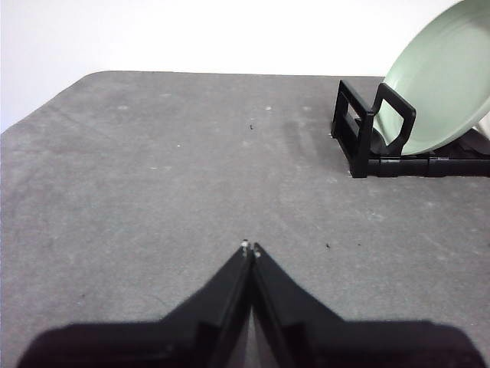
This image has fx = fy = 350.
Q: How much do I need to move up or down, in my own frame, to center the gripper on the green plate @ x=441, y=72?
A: Up 0.050 metres.
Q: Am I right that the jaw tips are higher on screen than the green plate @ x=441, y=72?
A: No.
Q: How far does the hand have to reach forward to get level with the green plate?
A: Approximately 0.336 metres.
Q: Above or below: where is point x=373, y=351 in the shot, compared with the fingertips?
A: Below.
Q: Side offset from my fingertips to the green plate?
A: Right 0.234 metres.
